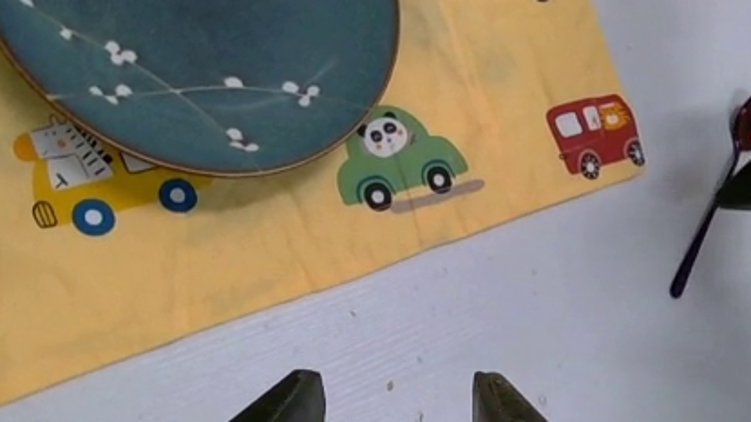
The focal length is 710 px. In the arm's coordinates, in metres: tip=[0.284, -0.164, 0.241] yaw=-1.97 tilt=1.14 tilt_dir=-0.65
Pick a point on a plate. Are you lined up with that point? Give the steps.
Plate: at (201, 11)
Where the gripper would land, going straight down: (192, 417)
Offset right in the picture ≈ -0.009 m
Offset up in the picture ≈ 0.210 m
Picture right, in the arm's axes = (cos(yaw), sin(yaw)) = (cos(-1.97), sin(-1.97)) = (-0.389, -0.921)
Picture up, in the arm's axes = (-sin(yaw), cos(yaw)) = (0.921, -0.389)
Move = offset right · picture right + offset up · picture up = -0.009 · (-0.389, -0.921) + 0.210 · (0.921, -0.389) = (0.197, -0.073) m
Goal = tip + move = (0.284, -0.164) + (0.197, -0.073) = (0.481, -0.237) m
Length of the move = √(0.197² + (-0.073)²) = 0.210 m
Lined up (within 0.02 m)? 0.210 ≥ 0.02, so no
